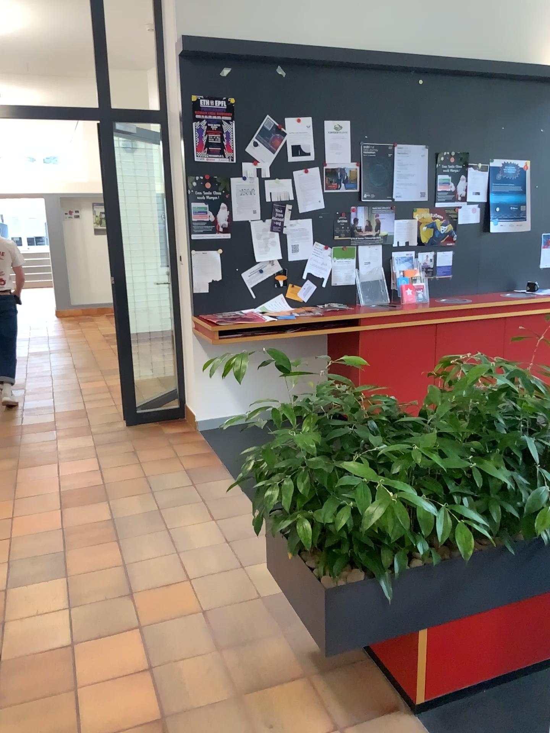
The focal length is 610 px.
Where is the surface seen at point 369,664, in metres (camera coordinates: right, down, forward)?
(0.34, 1.07, 2.14)

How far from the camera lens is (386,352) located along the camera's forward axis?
4586 millimetres

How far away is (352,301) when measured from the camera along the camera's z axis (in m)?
4.80

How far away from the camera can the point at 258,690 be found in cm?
203

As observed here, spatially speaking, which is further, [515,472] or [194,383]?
[194,383]

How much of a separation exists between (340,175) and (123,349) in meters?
2.13

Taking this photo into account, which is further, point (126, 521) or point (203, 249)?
point (203, 249)

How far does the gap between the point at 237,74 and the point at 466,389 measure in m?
3.24

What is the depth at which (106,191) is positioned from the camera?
4.56 m

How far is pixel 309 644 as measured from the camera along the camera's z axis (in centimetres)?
223

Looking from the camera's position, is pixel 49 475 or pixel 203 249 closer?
pixel 49 475

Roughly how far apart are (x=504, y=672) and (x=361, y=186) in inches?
142

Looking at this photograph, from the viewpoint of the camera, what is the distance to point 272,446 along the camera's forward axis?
1.89m

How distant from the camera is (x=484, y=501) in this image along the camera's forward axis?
72.2 inches

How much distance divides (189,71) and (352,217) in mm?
1581

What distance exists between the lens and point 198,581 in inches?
105

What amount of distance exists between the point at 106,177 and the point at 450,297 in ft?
9.26

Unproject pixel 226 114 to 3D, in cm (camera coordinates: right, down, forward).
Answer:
(-33, -170, 426)

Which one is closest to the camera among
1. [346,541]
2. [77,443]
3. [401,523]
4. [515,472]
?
[401,523]

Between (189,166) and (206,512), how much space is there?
7.77 ft

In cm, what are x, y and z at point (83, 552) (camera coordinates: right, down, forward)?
(-92, 93, 293)

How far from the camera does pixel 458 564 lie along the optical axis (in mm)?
1825

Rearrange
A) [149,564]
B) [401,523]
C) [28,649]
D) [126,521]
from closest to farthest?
1. [401,523]
2. [28,649]
3. [149,564]
4. [126,521]
